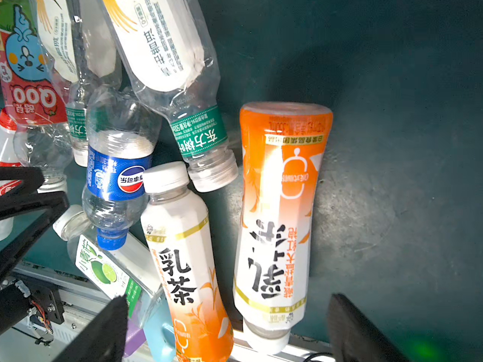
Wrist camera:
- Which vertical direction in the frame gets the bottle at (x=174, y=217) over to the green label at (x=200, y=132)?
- up
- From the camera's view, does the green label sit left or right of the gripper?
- left
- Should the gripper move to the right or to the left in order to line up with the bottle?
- left
